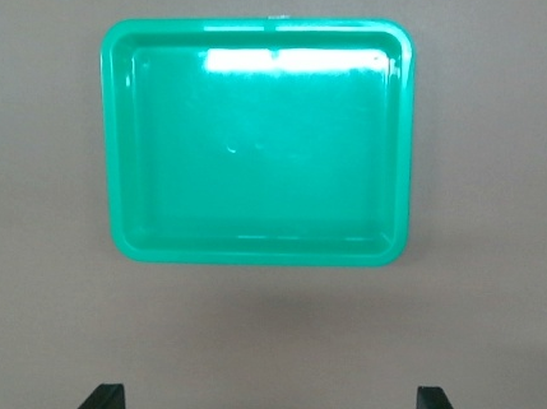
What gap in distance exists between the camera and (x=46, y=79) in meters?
0.577

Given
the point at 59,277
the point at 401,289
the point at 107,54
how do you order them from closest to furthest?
the point at 107,54
the point at 401,289
the point at 59,277

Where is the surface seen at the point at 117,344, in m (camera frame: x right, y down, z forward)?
(-0.192, 0.174, 0.621)

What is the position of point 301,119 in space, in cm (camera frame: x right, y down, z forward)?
(3.2, -9.5, 55.3)

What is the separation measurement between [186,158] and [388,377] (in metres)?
0.356

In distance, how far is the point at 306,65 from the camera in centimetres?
54.3

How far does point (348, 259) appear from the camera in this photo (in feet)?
1.761

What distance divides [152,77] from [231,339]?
1.054 ft

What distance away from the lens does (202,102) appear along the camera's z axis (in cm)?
56.1

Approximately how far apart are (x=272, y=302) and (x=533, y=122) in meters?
0.360

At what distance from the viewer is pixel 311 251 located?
0.547 metres

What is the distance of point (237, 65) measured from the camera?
0.551m

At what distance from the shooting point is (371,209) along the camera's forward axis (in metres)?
0.560

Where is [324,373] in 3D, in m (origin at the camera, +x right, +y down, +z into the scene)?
(0.063, 0.208, 0.599)

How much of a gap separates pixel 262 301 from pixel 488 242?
0.898 feet

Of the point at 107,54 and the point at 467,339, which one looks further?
the point at 467,339

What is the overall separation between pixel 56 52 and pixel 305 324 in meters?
0.423

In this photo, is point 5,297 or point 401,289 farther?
point 5,297

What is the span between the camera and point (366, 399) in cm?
59.8

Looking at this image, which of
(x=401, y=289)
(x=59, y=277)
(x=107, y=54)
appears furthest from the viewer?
(x=59, y=277)

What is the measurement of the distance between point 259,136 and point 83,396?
15.77 inches

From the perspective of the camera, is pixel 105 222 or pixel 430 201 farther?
pixel 105 222

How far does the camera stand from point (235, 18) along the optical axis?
0.543 meters
